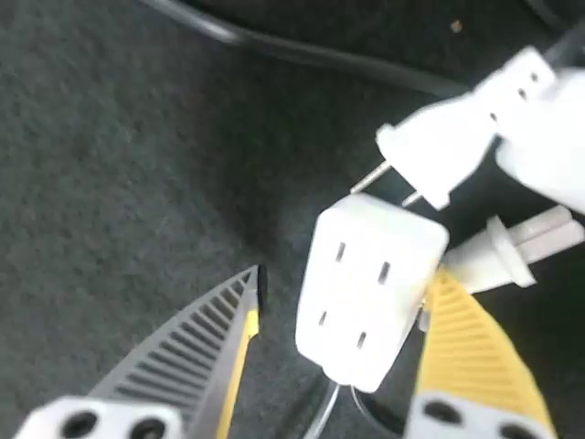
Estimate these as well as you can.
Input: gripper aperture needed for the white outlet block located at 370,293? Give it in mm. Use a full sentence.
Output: From the image, the width of the white outlet block located at 370,293 is estimated at 33 millimeters.
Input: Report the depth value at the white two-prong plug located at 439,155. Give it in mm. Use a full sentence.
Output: Along the camera's viewing axis, the white two-prong plug located at 439,155 is 103 millimeters out.
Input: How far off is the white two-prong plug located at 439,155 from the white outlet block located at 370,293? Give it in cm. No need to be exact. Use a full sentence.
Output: The white outlet block located at 370,293 and the white two-prong plug located at 439,155 are 4 centimeters apart.
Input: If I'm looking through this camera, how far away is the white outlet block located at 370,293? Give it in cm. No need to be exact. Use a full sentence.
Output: The depth of the white outlet block located at 370,293 is 11 centimeters.
